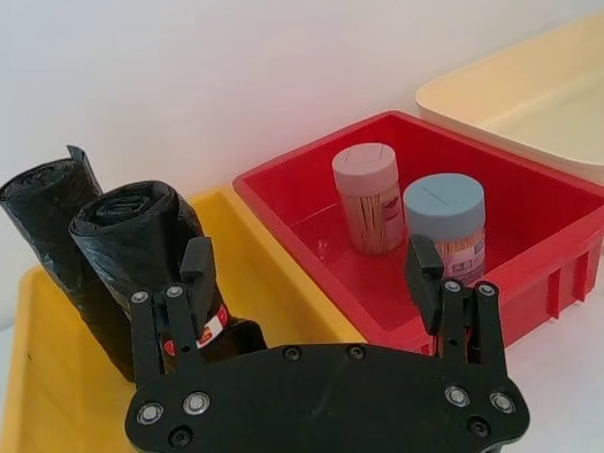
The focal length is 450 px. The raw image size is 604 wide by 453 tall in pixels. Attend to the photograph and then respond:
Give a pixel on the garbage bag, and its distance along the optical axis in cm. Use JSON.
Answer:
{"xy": [143, 232], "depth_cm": 19.3}

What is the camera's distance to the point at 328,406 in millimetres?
106

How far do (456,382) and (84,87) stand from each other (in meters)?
0.397

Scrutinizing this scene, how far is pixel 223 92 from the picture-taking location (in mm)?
447

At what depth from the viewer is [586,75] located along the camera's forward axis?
1.915ft

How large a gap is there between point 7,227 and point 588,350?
47.7cm

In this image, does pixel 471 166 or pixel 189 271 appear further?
pixel 471 166

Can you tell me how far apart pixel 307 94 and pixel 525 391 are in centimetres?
34.9

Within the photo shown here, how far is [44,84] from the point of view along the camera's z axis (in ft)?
1.242

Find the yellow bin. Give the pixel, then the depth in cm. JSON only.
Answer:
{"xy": [18, 437], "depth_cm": 25.9}

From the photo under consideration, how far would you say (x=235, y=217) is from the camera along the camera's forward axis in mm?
397

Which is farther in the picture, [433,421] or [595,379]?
[595,379]

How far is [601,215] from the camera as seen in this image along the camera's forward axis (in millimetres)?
275

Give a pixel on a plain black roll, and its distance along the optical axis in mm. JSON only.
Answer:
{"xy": [47, 208], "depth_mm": 255}

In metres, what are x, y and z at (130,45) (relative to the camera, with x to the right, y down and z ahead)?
(-0.152, -0.161, 0.394)

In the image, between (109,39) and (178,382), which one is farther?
(109,39)

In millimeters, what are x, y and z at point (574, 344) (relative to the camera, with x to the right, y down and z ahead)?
(177, 76, 293)

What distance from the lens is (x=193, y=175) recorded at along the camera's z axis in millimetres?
466

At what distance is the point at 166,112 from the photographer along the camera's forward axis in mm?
430

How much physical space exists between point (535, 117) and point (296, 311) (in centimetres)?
42.3
